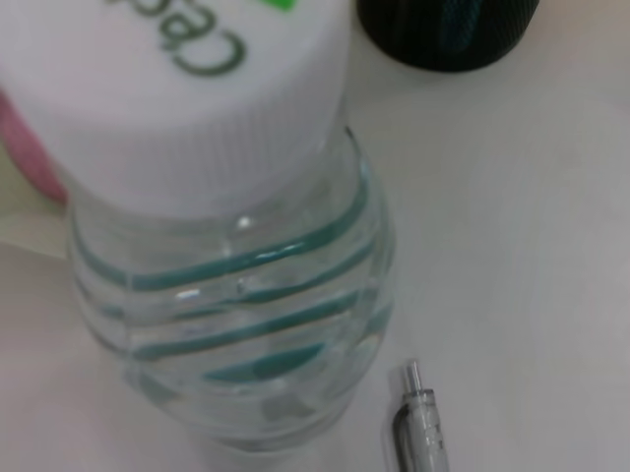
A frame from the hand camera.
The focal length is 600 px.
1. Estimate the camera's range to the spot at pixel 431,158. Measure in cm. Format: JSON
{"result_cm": 24.9}
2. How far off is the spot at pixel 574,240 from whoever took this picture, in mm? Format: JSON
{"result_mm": 235}
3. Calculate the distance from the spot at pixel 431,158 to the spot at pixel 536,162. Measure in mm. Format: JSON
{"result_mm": 43}
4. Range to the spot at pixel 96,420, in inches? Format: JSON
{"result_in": 8.2}
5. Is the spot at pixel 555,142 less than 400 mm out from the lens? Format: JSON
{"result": true}
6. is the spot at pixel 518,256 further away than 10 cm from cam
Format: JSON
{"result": true}
